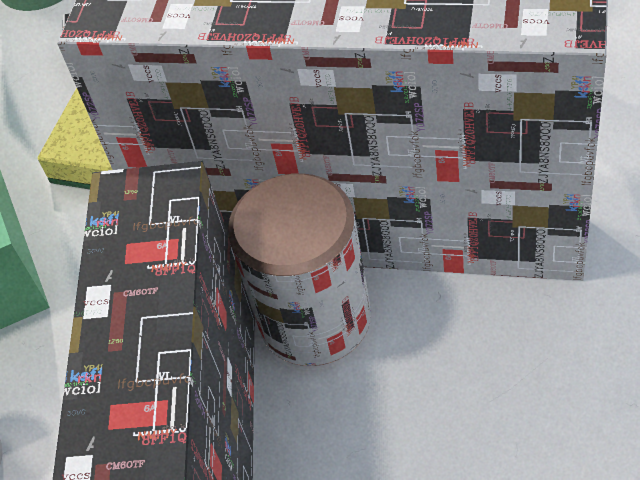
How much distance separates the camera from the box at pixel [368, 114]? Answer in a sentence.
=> The box at pixel [368, 114] lies at roughly 62.0 centimetres from the camera.
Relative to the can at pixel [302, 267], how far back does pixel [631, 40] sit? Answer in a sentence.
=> Behind the can at pixel [302, 267], at a greater camera distance, sits pixel [631, 40], by 21.8 centimetres.
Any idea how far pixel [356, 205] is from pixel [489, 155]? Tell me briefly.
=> Straight-line distance, pixel [356, 205] to pixel [489, 155]: 9.8 centimetres.
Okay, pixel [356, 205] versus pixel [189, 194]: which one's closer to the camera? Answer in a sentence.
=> In the comparison between pixel [356, 205] and pixel [189, 194], the closer to the camera is pixel [189, 194].
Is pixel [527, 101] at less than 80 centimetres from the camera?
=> Yes
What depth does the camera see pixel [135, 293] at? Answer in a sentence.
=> The estimated depth of pixel [135, 293] from the camera is 55.8 centimetres.
